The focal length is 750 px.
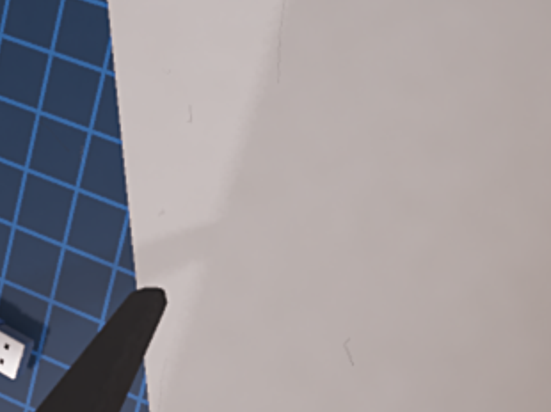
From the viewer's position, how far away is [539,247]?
18.5 centimetres

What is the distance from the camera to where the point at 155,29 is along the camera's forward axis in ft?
0.724

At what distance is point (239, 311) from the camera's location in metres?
0.223

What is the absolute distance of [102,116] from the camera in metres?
0.233

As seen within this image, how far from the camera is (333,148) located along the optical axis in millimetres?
204

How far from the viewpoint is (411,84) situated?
0.192m

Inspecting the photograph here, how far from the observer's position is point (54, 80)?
0.780 ft

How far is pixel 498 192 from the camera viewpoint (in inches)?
7.36
